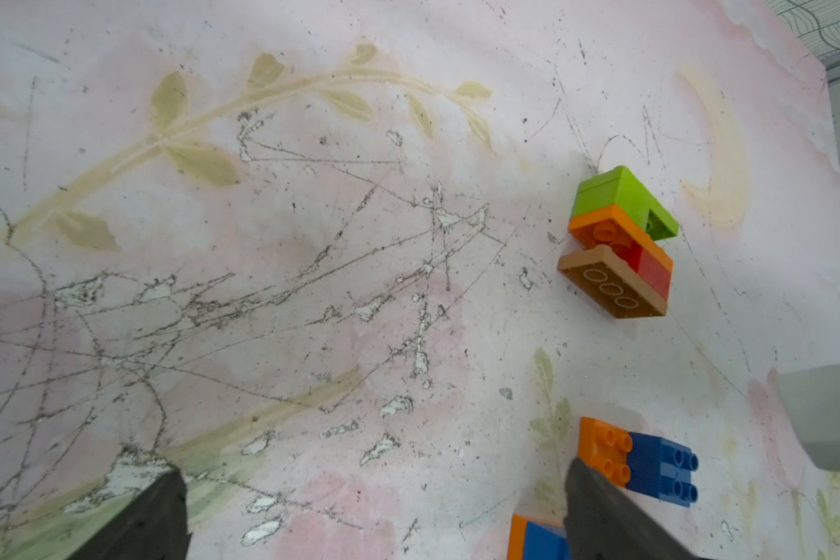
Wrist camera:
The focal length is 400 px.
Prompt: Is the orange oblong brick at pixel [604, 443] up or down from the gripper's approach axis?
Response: Down

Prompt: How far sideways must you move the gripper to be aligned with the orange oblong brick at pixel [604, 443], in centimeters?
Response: Right 13.2cm

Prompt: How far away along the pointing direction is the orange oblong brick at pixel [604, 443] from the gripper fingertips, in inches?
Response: 4.0in

